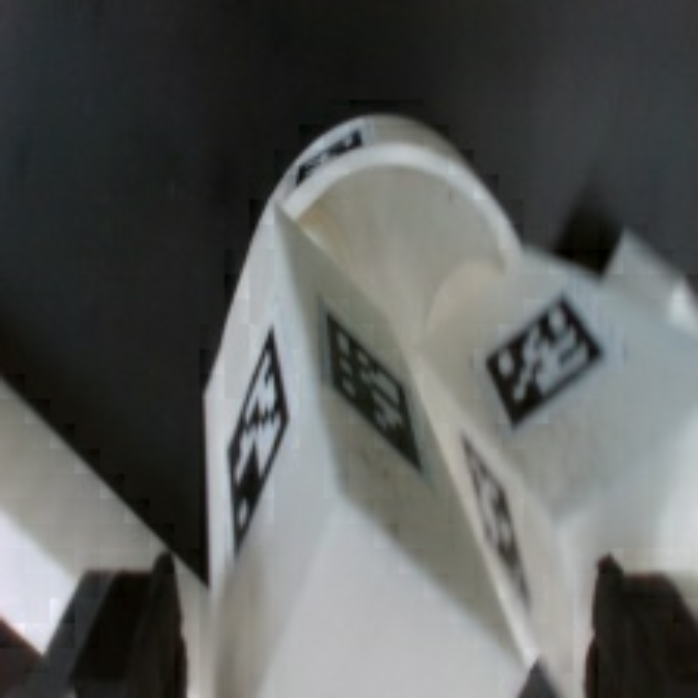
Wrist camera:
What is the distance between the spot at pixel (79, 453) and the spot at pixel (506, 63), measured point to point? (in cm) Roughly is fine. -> 16
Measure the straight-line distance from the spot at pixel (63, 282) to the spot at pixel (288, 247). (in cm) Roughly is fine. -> 10
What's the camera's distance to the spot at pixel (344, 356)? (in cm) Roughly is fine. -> 9
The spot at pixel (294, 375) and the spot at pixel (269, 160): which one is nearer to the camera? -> spot at pixel (294, 375)
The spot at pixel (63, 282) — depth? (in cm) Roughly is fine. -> 16
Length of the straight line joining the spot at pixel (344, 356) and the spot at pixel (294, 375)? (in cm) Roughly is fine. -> 1
